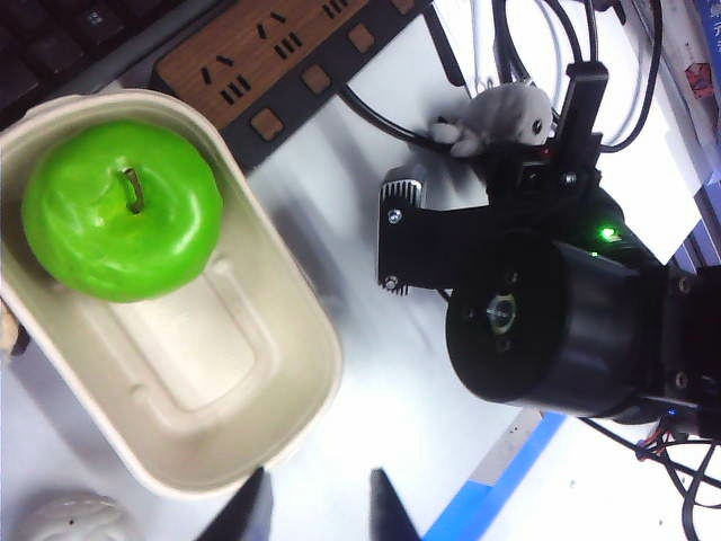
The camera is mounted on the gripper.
the power strip at pixel (265, 58) observed depth (centimetres): 28.2
green apple position in the image: (118, 207)
bowl (x, y): (305, 373)
point (213, 362) depth value (centimetres): 28.8
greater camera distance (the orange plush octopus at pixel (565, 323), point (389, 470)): Not in frame
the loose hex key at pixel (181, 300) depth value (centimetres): Not in the image
